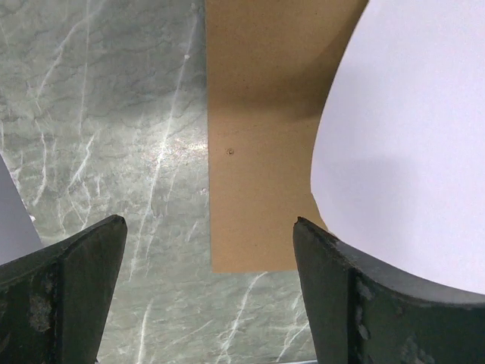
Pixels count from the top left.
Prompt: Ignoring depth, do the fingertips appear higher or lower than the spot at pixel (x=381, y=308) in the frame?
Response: Higher

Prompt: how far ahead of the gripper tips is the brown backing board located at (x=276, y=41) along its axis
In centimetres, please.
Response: 9.0 centimetres

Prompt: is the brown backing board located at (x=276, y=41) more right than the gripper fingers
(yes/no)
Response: Yes

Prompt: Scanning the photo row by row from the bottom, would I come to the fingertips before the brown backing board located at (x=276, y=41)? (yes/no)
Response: Yes

